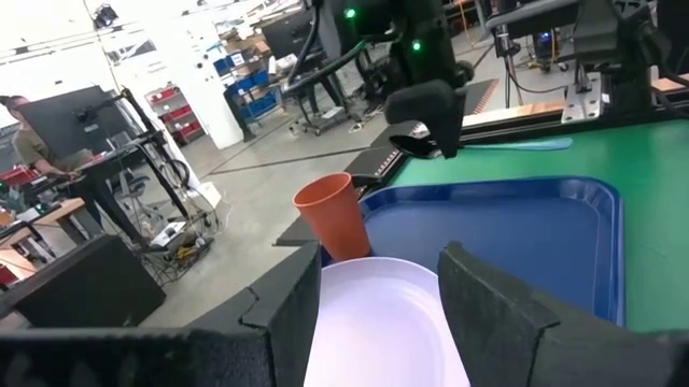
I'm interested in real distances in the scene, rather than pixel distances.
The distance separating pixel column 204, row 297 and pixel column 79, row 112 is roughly 68.4 inches.
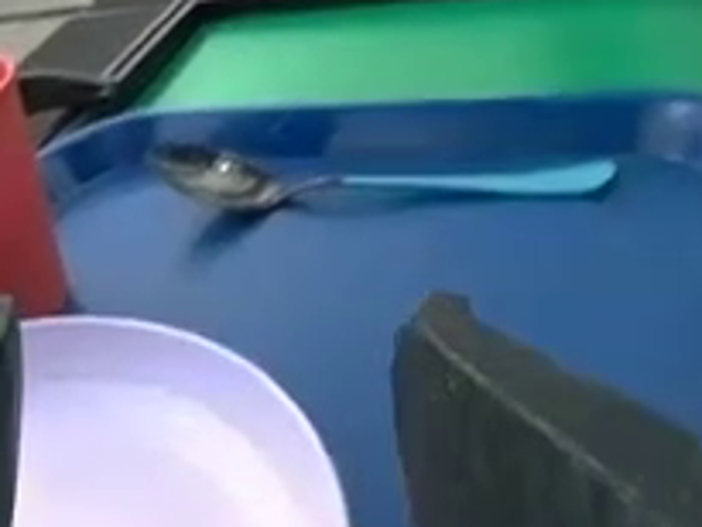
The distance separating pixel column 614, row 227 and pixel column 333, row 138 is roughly 5.6 inches.
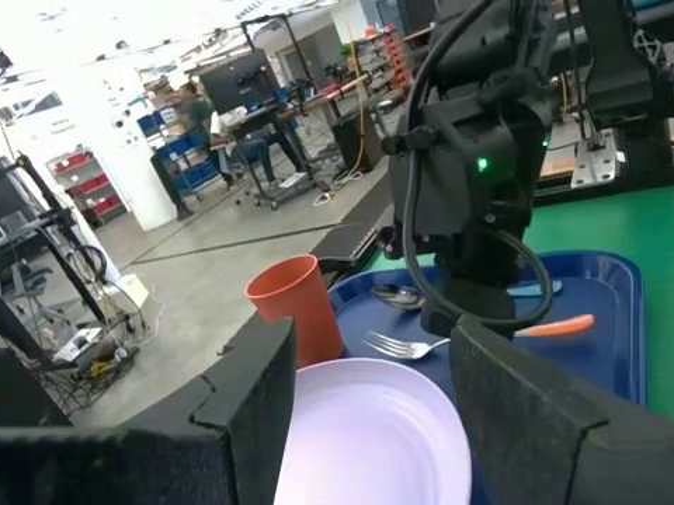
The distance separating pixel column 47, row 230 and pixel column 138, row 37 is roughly 125.6 inches.
